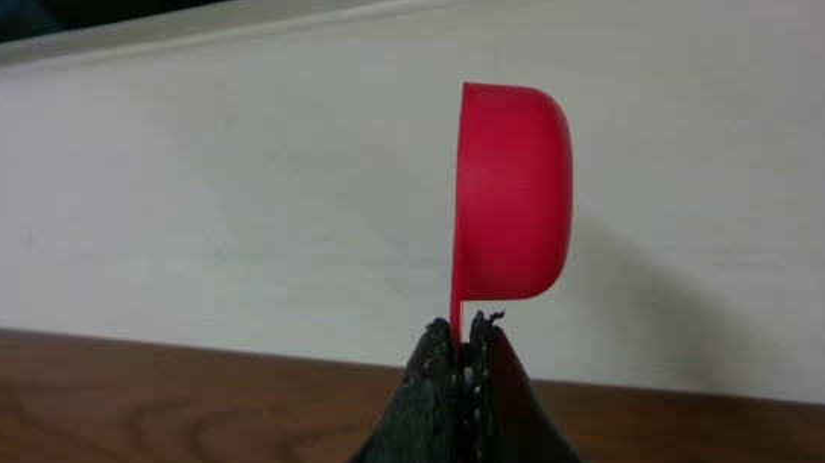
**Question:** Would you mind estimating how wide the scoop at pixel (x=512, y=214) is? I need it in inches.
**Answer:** Around 0.9 in, I'd say.

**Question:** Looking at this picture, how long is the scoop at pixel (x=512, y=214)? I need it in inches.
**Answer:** My estimate is 1.8 in.

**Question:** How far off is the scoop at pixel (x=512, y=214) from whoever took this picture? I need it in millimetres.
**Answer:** That's 97 mm.

